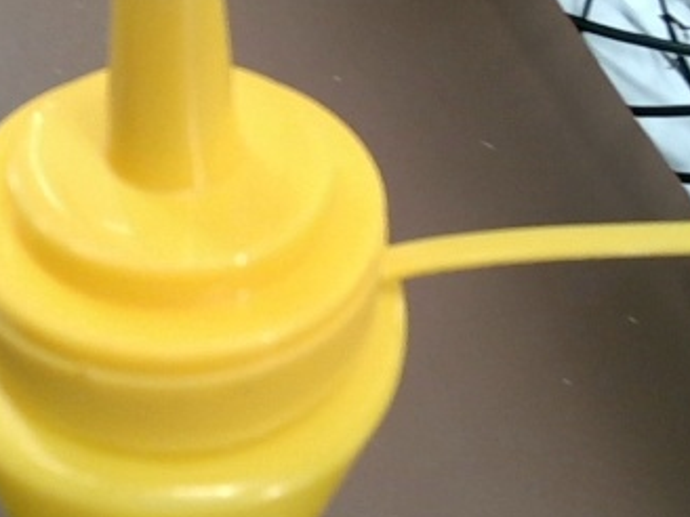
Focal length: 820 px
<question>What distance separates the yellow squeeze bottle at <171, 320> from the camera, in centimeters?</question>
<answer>7.2</answer>
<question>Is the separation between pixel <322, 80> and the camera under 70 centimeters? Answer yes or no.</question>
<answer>yes</answer>
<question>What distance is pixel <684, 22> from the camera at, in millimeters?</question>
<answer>434</answer>
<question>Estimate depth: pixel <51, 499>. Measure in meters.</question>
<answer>0.077</answer>
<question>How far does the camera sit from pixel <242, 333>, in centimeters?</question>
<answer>7.4</answer>
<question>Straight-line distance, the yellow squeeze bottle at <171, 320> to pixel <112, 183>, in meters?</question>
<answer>0.014</answer>
